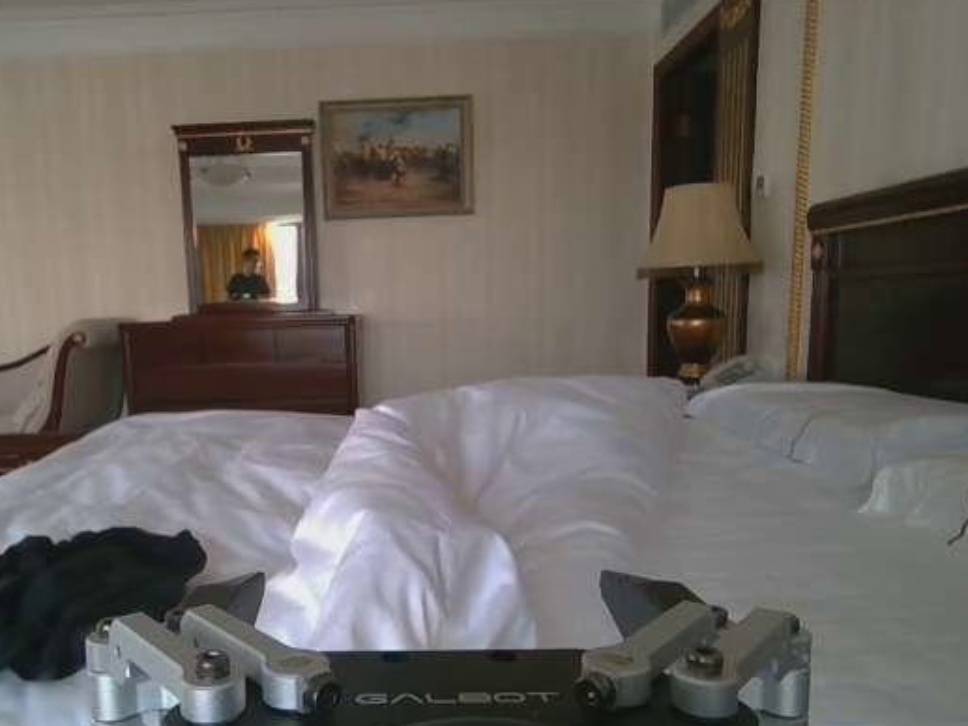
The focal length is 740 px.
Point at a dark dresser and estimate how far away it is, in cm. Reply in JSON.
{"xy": [210, 360], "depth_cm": 356.1}
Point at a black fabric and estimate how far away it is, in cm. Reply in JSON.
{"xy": [19, 609], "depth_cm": 70.0}
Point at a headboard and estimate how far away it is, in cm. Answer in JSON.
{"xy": [901, 253], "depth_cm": 182.9}
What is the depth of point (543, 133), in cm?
381.8
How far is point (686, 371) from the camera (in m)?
2.71
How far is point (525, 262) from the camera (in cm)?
391.8
